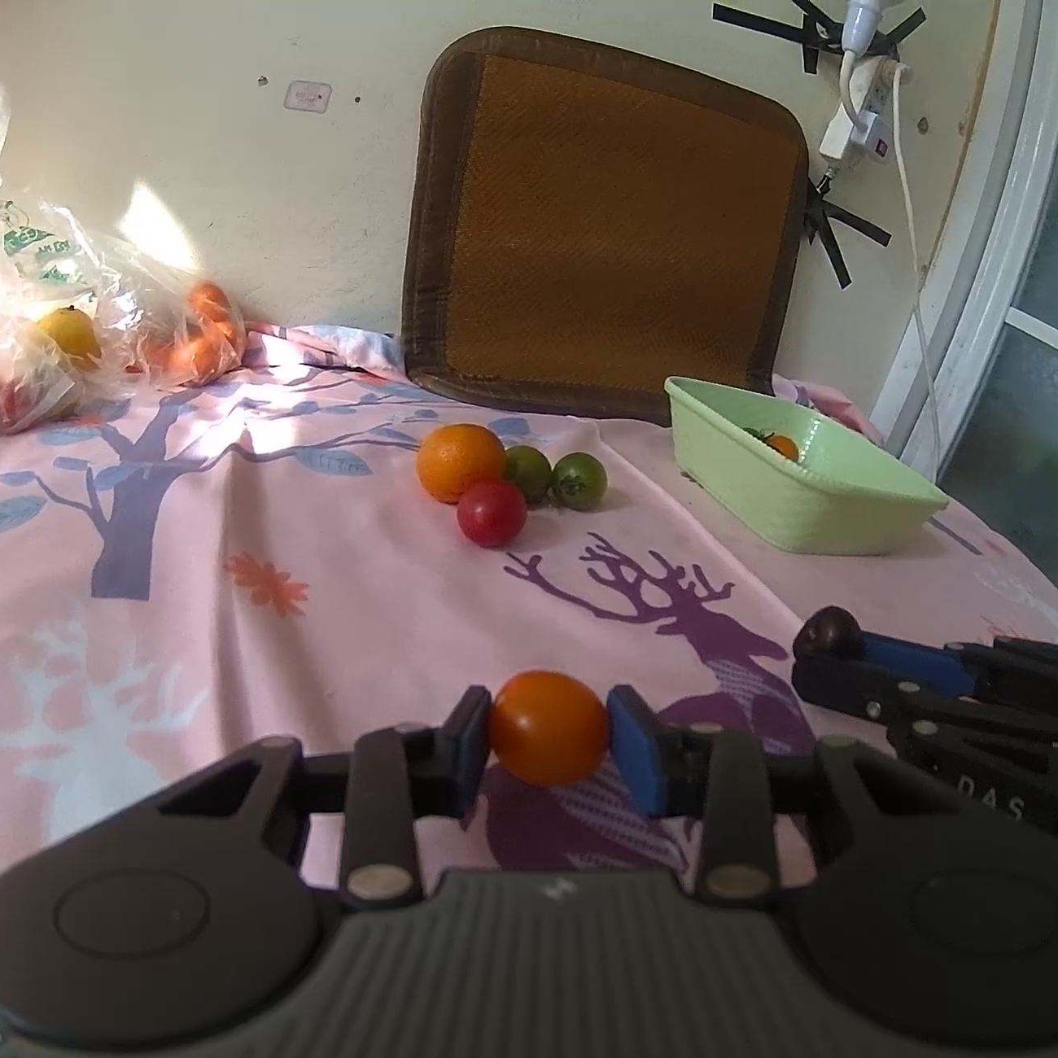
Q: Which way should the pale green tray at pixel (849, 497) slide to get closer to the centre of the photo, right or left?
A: left
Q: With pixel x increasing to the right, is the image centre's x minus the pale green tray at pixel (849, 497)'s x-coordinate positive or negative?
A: negative
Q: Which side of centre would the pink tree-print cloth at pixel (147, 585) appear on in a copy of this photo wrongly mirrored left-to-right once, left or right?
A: right
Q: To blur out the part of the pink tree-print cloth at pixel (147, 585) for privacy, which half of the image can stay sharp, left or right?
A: right
